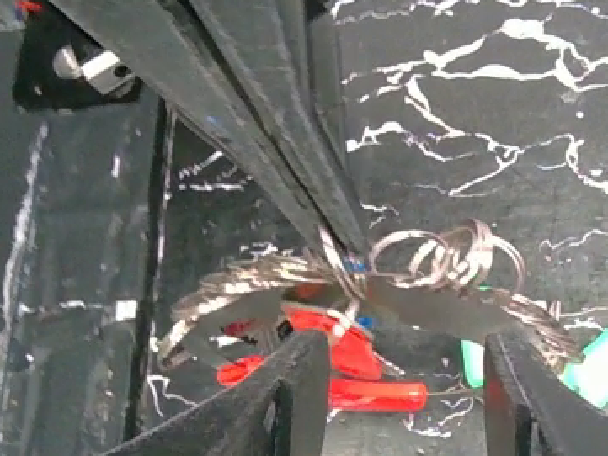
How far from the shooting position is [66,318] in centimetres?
37.6

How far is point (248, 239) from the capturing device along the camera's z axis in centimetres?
36.4

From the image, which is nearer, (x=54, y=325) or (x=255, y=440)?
(x=255, y=440)

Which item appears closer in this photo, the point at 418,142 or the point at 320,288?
the point at 320,288

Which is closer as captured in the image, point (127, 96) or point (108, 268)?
point (108, 268)

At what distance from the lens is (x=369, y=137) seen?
36.5 centimetres

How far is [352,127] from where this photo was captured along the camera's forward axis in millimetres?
370

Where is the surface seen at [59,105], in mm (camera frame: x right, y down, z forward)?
(-127, -65, 422)

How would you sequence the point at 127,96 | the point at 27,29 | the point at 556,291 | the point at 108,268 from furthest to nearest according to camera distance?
1. the point at 27,29
2. the point at 127,96
3. the point at 108,268
4. the point at 556,291

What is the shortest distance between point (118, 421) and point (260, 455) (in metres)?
0.273

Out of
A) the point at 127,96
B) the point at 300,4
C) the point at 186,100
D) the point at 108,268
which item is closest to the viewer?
the point at 186,100

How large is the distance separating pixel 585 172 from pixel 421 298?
175 mm

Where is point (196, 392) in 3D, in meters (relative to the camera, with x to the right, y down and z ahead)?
(-0.047, 0.075, 0.341)

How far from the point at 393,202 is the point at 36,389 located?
0.619 feet

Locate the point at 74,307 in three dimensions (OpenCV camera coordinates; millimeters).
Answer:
(-108, 39, 377)

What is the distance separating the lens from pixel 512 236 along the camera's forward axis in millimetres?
326

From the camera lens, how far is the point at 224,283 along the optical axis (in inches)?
7.87

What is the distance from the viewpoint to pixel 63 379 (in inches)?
14.35

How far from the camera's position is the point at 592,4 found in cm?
35.9

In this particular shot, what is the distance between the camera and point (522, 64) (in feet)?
1.171

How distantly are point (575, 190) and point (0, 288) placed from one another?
0.928 ft

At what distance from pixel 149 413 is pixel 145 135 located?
14.4 centimetres
